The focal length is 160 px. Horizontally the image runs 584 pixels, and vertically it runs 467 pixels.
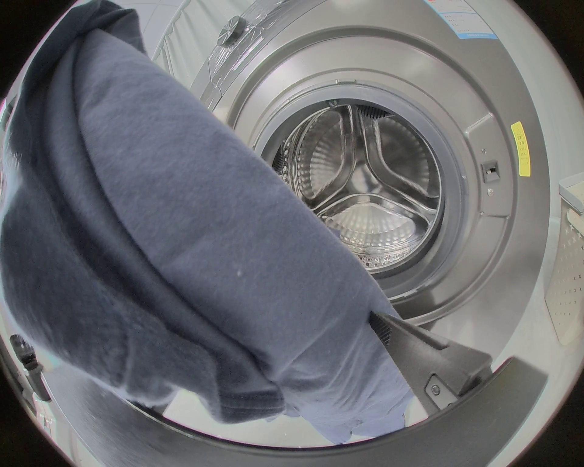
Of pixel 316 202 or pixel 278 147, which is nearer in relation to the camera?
pixel 278 147

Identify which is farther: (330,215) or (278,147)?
(330,215)

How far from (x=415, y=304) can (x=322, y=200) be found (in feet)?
1.35

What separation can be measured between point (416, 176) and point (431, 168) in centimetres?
4.9

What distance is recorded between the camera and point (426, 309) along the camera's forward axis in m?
0.18

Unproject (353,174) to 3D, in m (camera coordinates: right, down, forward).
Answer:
(0.176, -0.170, 0.422)

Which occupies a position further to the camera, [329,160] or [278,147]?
[329,160]

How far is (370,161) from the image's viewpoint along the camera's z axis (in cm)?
38.0

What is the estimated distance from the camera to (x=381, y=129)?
336 millimetres

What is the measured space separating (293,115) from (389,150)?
0.32 meters

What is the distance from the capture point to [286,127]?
0.651 ft

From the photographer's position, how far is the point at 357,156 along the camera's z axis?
39.2cm

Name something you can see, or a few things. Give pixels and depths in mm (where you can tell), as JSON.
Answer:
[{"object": "cloth", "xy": [182, 213]}, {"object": "steel drum", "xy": [366, 194], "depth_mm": 436}]

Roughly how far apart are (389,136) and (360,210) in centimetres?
22.9

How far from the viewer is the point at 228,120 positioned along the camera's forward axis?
0.22 metres

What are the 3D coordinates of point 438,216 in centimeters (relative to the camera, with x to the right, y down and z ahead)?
(21.3, -2.4, 18.0)

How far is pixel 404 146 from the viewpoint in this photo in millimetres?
327

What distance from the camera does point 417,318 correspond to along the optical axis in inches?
7.53
